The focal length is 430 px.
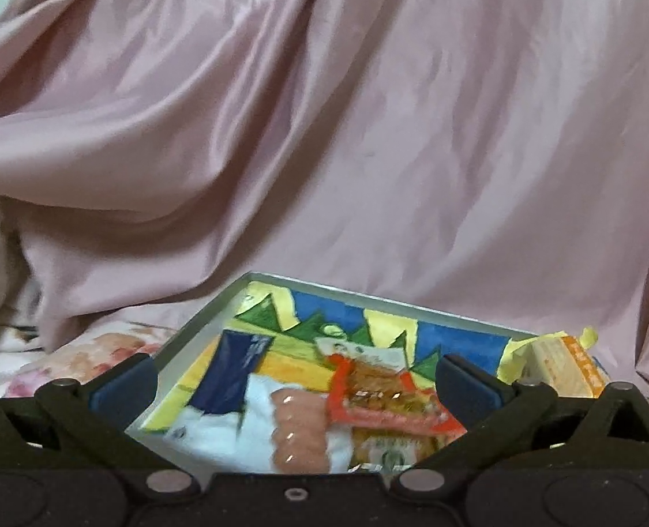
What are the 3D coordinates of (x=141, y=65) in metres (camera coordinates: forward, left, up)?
(0.359, 0.175, 0.192)

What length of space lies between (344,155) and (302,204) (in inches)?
2.96

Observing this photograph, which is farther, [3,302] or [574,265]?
[574,265]

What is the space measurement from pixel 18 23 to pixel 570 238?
0.662 meters

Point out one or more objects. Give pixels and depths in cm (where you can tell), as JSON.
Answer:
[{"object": "red-edged jerky packet", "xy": [384, 398], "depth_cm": 27.5}, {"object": "pink sausage pack", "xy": [297, 427], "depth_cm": 23.1}, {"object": "floral cloth", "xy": [72, 358], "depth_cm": 27.9}, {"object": "beige-and-orange bag", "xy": [563, 364], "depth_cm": 29.9}, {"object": "pink satin sheet", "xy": [349, 116], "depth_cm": 48.9}, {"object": "dark blue packet", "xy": [243, 364]}]

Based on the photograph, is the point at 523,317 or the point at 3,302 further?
the point at 523,317

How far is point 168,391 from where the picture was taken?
268 mm

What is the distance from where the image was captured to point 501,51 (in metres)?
0.421

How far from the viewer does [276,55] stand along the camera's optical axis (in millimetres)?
358

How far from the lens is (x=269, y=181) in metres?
0.400

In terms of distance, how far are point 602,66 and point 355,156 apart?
1.049 feet

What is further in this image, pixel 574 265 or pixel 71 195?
pixel 574 265

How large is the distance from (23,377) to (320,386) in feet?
0.739

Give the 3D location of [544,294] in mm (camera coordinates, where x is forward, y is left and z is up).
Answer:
(516, -290, -42)

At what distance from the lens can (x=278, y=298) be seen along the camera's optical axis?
1.397 ft

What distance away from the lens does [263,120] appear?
1.254ft

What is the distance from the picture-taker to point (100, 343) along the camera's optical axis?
0.997 ft

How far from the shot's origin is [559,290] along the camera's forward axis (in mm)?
515
